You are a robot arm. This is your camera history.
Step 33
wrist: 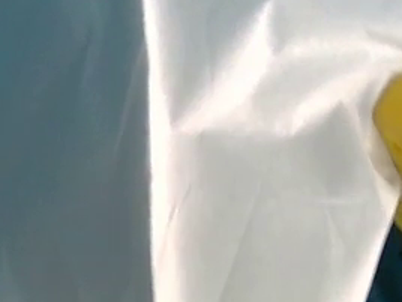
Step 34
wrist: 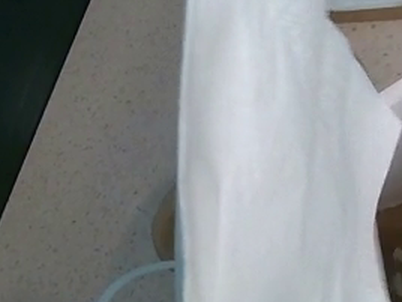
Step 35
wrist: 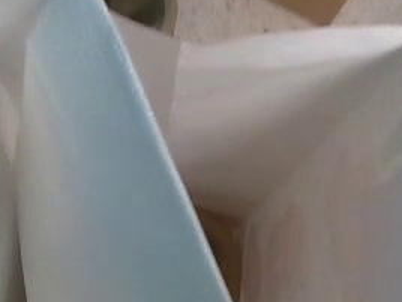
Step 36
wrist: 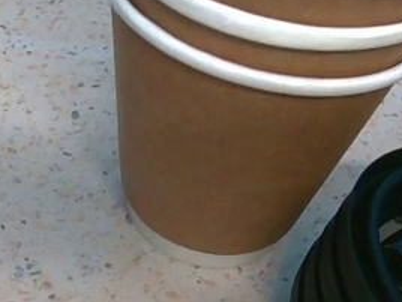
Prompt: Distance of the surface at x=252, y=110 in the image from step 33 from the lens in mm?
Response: 151 millimetres

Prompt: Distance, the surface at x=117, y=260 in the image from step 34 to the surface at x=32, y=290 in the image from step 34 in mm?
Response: 114 millimetres

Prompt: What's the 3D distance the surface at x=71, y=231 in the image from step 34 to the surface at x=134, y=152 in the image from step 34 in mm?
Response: 111 millimetres

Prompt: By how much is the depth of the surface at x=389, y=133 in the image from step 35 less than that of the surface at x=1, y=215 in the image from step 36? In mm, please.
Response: 55 millimetres

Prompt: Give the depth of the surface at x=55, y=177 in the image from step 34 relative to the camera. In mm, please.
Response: 658 millimetres

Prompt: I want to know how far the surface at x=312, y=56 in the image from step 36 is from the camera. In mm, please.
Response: 124 millimetres

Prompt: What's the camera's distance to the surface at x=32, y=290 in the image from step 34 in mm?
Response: 624 millimetres

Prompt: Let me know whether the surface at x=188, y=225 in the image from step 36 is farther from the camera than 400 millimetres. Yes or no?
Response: no

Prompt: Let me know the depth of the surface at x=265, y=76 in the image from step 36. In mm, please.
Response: 126 millimetres

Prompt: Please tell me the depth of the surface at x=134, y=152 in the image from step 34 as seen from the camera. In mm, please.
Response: 622 millimetres

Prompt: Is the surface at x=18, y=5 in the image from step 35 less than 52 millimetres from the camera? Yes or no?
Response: no

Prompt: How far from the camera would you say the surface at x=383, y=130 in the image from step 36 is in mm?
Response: 269 millimetres

